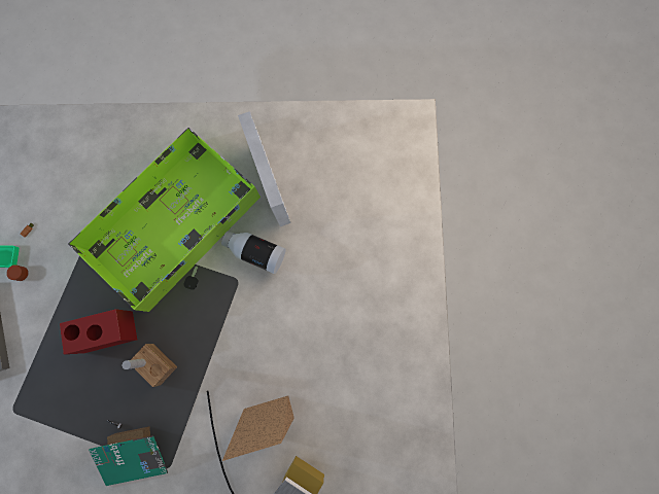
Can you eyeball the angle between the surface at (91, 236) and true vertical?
about 0°
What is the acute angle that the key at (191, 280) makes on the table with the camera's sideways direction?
about 73°
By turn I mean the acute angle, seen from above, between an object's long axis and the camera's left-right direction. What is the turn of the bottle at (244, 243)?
about 23°
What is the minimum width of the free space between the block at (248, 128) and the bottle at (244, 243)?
about 39 millimetres
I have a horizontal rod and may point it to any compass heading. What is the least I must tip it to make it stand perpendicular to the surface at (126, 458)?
about 58°
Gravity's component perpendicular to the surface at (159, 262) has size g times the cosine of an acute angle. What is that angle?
about 0°
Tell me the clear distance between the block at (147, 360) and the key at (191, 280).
about 117 millimetres
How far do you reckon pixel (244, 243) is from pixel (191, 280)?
about 134 millimetres
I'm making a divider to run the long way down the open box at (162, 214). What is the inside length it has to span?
about 300 millimetres
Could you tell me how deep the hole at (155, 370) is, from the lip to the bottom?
about 5 millimetres
